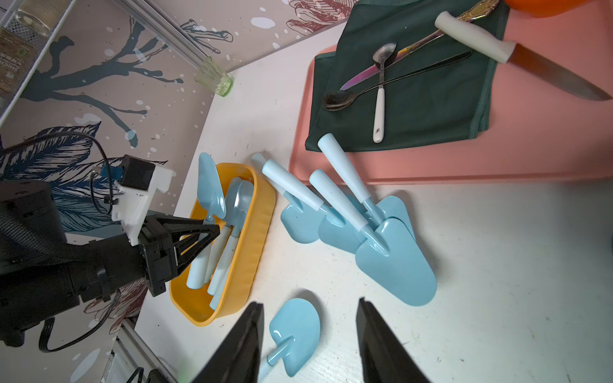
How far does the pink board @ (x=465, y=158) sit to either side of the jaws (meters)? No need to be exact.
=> 0.18 m to the right
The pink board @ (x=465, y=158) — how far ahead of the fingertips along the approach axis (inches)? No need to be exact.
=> 7 in
